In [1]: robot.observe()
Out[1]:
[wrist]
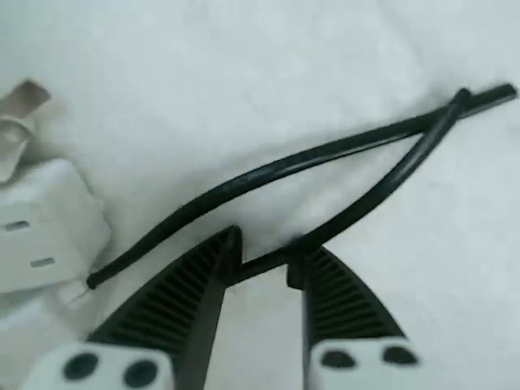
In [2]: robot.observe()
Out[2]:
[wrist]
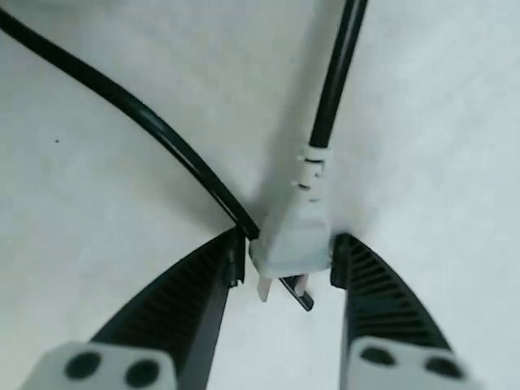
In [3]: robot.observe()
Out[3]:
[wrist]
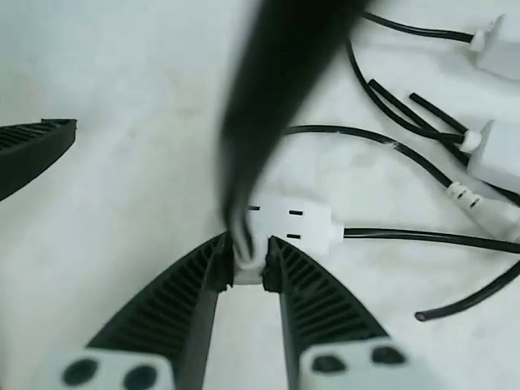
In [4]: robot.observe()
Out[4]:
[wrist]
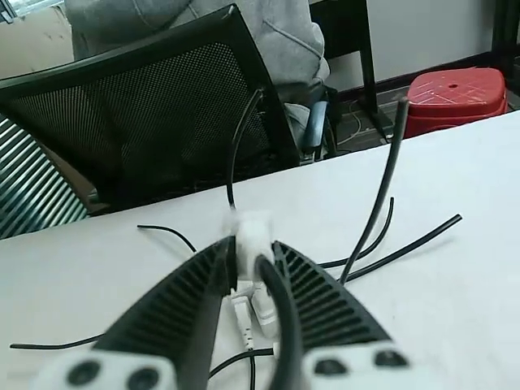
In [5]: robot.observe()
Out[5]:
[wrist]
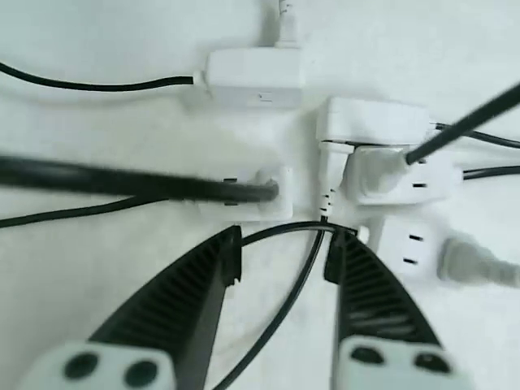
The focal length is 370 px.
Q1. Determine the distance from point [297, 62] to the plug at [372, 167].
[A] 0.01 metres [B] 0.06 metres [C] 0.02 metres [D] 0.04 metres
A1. [B]

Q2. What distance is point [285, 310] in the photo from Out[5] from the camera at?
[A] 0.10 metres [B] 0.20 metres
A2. [B]

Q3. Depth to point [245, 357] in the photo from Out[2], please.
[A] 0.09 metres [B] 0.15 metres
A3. [B]

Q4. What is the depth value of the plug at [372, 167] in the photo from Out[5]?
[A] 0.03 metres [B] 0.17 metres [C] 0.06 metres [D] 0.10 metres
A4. [B]

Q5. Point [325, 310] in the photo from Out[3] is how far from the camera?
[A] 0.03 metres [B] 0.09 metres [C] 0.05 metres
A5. [B]

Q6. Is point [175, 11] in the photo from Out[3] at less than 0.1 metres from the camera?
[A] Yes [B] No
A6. [B]

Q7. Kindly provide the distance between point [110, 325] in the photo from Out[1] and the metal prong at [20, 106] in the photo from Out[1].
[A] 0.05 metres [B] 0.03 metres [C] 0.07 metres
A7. [C]

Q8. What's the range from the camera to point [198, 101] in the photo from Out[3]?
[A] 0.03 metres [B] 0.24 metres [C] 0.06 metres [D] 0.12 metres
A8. [B]

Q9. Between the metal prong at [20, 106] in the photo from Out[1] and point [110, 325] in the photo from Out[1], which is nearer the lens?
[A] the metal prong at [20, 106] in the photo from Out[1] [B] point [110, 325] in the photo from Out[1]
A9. [B]

